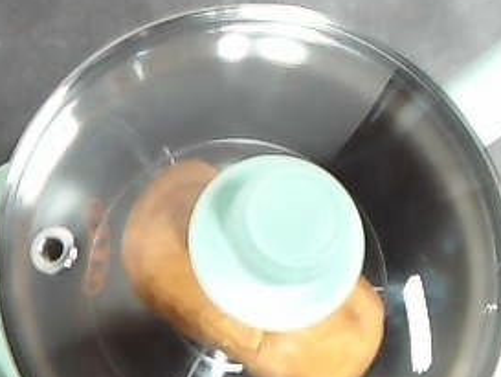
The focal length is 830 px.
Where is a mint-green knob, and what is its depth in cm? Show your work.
Position in the image: (276, 236)
Opposite edges: (276, 155), (276, 330)
Size in the image = 330 - 155 = 175 px
True size ~ 4.8 cm
Distance = focal length * true size / size in the image = 830 * 4.8 / 175 = 22.8 cm
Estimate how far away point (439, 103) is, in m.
0.27
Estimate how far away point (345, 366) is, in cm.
25.2
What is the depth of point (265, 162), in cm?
22.0
